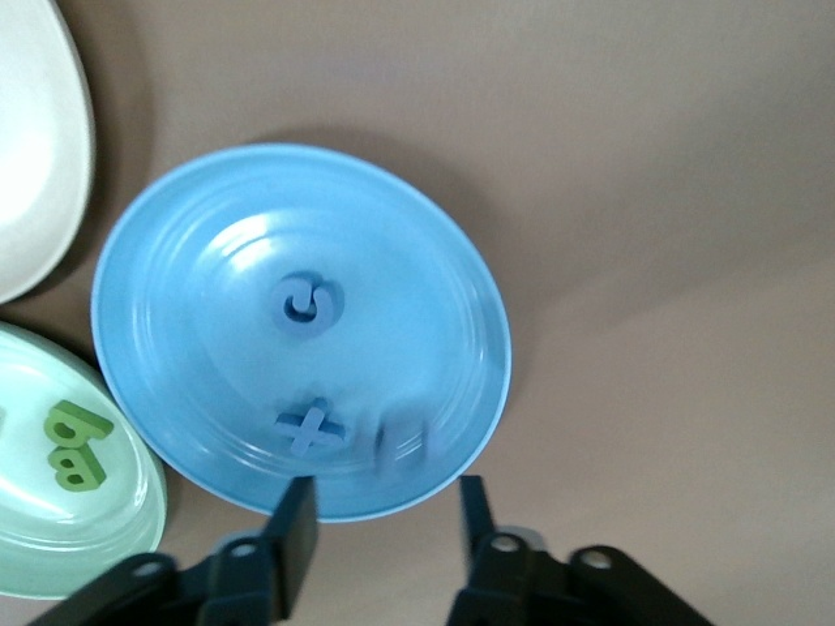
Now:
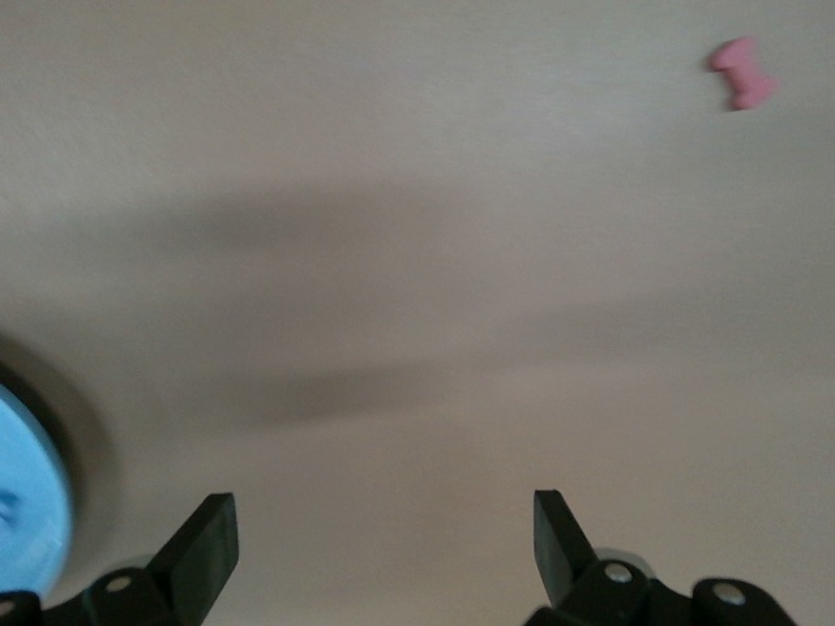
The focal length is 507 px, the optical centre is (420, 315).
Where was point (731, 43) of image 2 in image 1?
out of view
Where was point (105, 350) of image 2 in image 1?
[437, 102]
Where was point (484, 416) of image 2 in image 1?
out of view
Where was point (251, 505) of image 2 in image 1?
[654, 261]
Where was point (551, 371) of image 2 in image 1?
out of view
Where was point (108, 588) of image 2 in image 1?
on the gripper
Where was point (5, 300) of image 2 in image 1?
[311, 80]
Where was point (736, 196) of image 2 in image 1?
out of view
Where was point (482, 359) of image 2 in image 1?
out of view
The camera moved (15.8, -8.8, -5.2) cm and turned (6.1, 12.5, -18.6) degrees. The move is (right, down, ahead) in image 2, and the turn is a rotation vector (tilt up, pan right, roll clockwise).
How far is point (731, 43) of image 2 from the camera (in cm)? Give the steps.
In image 1: out of view, so can't triangulate
Estimated depth ≈ 23.7 cm
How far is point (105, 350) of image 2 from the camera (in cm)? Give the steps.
In image 1: (437, 102)
Lens distortion: small
Without the rotation = (437, 102) rotated by (-6.1, -12.5, 18.6) degrees = (386, 160)
Parallax in x = 386 − 105 = 281 px
Pixels from centre = 386 − 420 = -34 px
Depth = (focal length × move right − pixels from centre × move ahead) / parallax = (507 × 15.8 − (-34) × (-5.2)) / 281 = (8010.6 − 176.8) / 281 = 7833.8 / 281 = 27.9 cm
